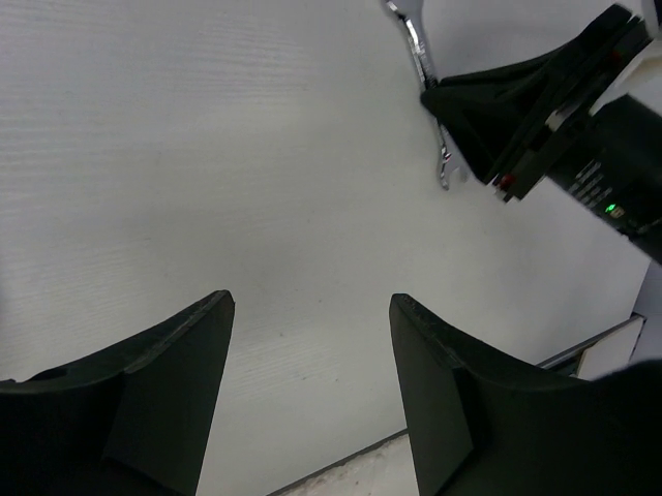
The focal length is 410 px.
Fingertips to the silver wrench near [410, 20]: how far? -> 21.8 centimeters
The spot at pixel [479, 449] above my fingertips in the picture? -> no
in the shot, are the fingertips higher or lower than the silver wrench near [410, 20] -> lower
